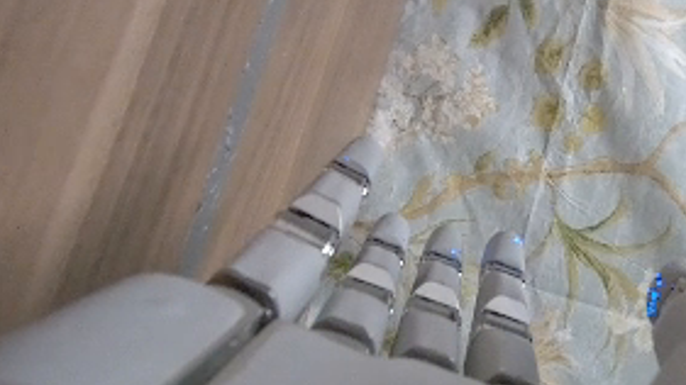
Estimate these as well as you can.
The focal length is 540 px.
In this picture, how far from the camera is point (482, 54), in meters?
0.502 m
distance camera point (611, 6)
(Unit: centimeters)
46.6 cm
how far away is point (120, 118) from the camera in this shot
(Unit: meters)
0.185 m
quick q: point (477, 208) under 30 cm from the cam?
No
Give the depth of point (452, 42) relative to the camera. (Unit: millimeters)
509 mm
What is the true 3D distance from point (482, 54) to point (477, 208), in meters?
0.134 m
